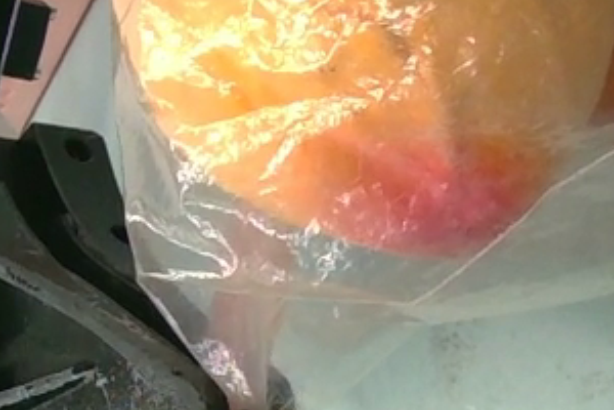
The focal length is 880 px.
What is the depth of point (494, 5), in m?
0.12
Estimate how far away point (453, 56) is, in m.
0.12
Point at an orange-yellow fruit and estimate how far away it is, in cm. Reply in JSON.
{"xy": [371, 13], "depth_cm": 11.8}
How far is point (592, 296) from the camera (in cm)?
18.5
